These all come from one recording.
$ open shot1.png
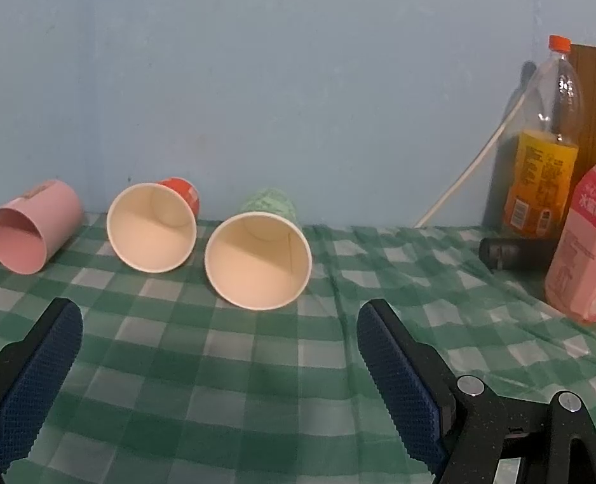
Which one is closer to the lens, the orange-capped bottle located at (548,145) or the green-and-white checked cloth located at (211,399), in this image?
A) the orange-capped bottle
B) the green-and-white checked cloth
B
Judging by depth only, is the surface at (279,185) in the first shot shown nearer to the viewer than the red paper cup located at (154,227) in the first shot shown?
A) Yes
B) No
B
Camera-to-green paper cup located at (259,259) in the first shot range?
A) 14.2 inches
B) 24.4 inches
A
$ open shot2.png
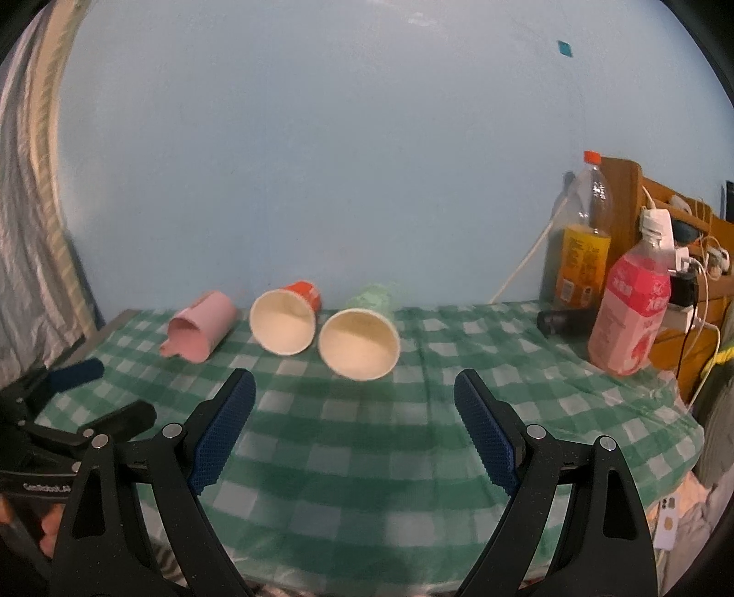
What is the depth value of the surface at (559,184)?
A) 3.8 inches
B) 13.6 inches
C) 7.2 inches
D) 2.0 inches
B
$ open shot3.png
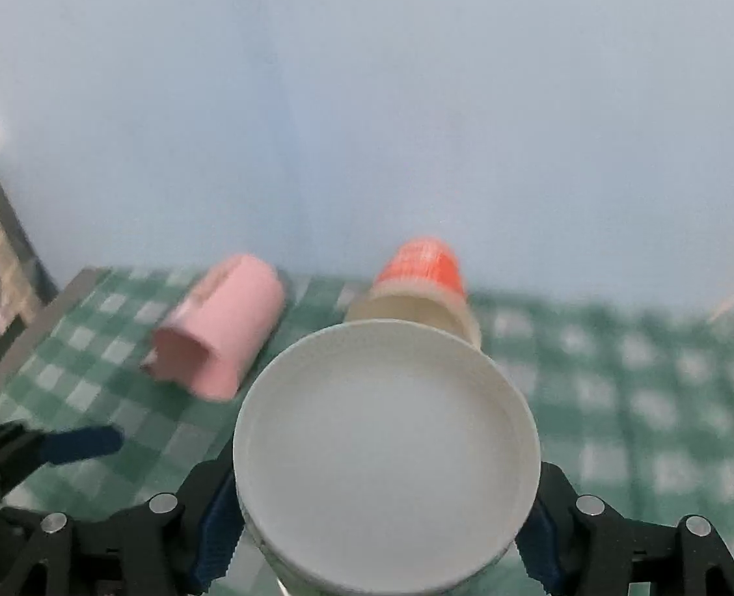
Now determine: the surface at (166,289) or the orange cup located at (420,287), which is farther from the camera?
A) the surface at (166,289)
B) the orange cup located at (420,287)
A
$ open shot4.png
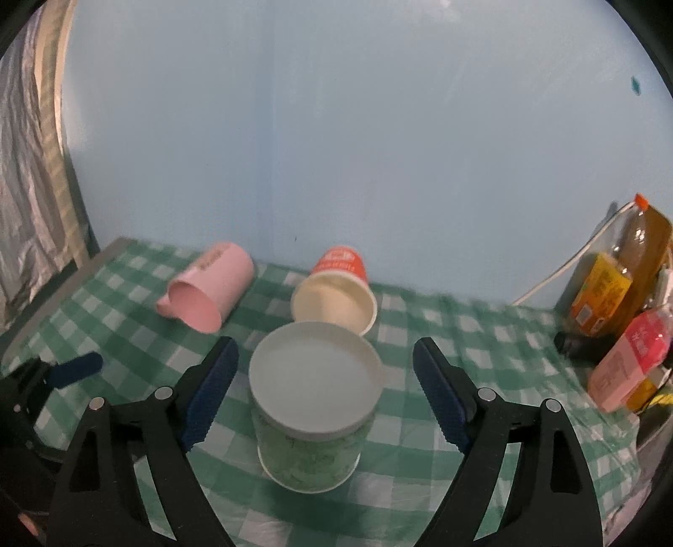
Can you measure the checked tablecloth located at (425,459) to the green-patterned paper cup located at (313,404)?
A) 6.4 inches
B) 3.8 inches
A
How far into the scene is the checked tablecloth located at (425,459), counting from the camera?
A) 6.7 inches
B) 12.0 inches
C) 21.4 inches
A
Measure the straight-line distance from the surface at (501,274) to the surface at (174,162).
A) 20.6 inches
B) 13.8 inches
A
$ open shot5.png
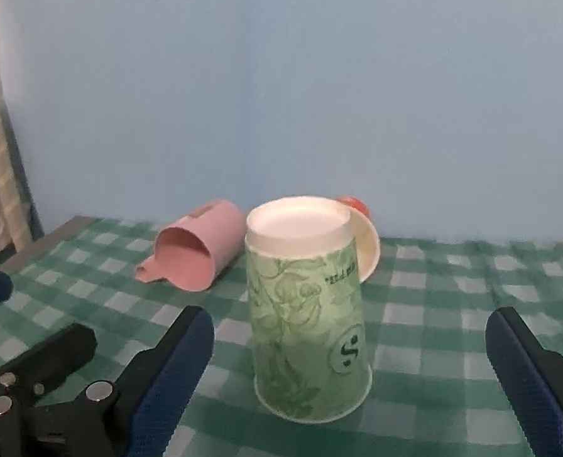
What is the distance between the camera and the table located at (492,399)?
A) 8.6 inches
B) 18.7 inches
A
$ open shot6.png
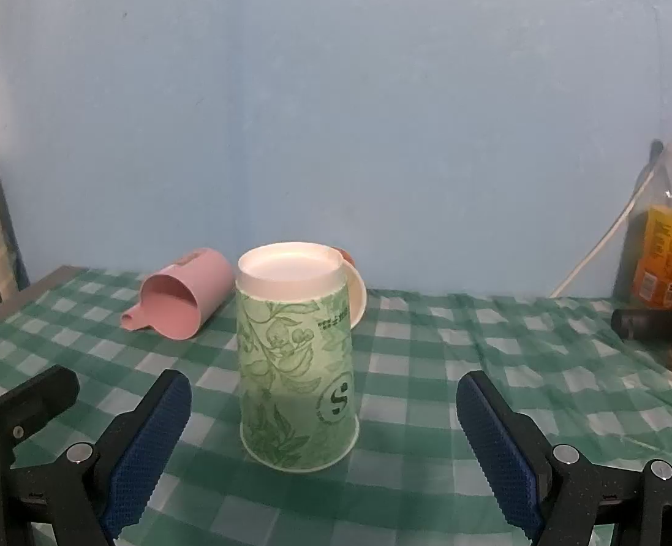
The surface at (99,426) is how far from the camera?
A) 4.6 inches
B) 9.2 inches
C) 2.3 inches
B
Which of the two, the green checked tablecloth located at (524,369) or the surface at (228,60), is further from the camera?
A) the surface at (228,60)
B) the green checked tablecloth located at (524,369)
A
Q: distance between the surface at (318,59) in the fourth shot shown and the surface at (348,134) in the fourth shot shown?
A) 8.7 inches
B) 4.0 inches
B
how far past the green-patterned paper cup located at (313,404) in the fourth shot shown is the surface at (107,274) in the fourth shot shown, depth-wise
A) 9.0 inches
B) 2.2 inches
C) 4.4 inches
A
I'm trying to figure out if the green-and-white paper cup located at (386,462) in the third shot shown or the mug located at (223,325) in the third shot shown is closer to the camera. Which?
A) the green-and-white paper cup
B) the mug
A
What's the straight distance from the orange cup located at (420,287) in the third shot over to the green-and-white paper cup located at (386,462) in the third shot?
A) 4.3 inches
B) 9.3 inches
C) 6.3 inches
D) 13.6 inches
C
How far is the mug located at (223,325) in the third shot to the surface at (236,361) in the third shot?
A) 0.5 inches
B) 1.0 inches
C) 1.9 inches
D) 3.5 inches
B
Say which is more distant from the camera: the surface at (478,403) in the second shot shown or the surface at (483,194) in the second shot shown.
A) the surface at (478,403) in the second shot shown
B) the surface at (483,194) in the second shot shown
B
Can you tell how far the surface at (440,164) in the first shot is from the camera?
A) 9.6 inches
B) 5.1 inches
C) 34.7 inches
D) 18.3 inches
D
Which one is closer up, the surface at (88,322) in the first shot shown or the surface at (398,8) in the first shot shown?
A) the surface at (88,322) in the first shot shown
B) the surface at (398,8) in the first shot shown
A
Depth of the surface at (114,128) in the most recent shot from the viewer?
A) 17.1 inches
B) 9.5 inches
A
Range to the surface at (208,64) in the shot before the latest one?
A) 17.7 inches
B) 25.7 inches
A
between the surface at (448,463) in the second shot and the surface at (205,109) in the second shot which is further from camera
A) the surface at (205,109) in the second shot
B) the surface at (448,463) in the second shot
A
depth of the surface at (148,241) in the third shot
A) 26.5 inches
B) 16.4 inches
B
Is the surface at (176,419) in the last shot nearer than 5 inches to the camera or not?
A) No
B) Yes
B
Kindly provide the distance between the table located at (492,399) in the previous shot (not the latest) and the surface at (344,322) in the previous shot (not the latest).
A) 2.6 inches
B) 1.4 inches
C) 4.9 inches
C
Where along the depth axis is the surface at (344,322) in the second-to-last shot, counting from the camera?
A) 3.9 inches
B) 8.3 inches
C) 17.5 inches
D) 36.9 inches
B
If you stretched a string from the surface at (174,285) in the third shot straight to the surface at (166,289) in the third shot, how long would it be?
0.4 inches
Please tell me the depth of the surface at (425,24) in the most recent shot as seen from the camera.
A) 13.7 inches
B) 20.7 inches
A
